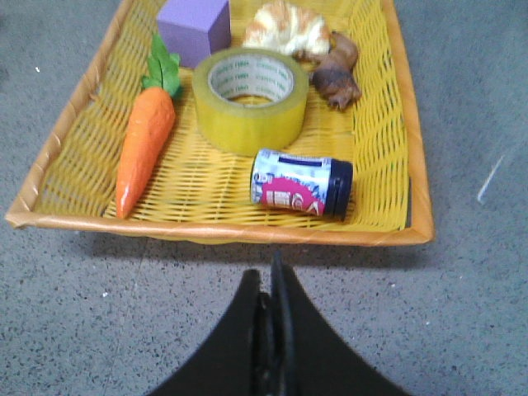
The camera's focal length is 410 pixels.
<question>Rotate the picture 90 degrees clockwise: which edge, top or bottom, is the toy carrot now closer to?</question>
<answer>Top.</answer>
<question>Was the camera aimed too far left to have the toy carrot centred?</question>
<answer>No.</answer>
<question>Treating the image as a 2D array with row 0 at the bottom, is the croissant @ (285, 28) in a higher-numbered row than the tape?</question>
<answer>Yes.</answer>
